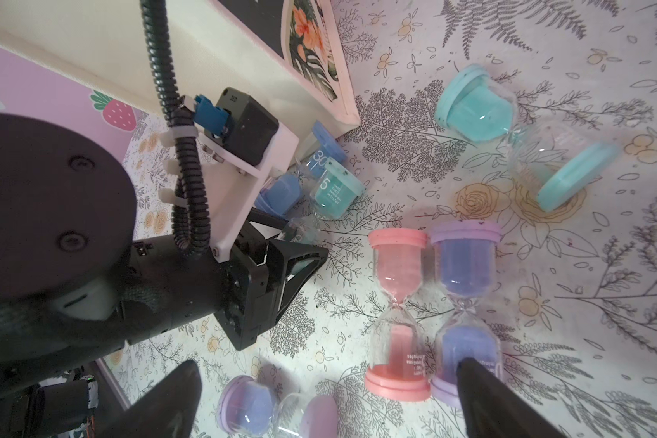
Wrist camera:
Would moving the gripper 0.17 m in its pointing direction leave it still before the purple hourglass at pixel (x=464, y=301)?
[A] Yes [B] No
[B] No
Would moving the gripper 0.04 m in its pointing direction leave it still before the pink hourglass at pixel (x=398, y=307)?
[A] Yes [B] No
[A] Yes
gripper axis vs the pink hourglass at pixel (x=398, y=307): inside 0.05 m?
[A] No [B] Yes
[A] No
does the tool need to go right to center on the purple hourglass at pixel (x=464, y=301)
[A] Yes [B] No
[A] Yes
